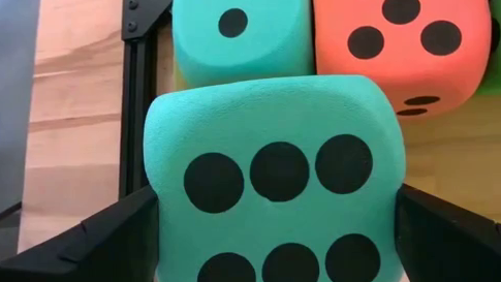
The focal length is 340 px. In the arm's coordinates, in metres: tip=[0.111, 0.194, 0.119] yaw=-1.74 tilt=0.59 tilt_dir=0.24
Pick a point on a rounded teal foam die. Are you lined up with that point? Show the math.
Rounded teal foam die: pixel (274, 225)
Where the gripper would land: (278, 193)
Gap right in the image: about 0.001 m
Gap up in the image: about -0.009 m
Image right, in the arm's axes = (cos(yaw), sin(yaw)) = (cos(-1.74), sin(-1.74)) = (-0.168, -0.986)
Image up, in the arm's axes = (-sin(yaw), cos(yaw)) = (0.986, -0.168)
Move = gap right * image right + gap up * image up = 0.001 * (-0.168, -0.986) + (-0.009) * (0.986, -0.168) = (-0.009, 0.001) m
Goal = tip + move = (0.111, 0.194) + (-0.009, 0.001) = (0.102, 0.195) m
Distance to move = sqrt((-0.009)^2 + 0.001^2) = 0.009 m
Lined up (within 0.02 m)? 0.009 < 0.02, so yes
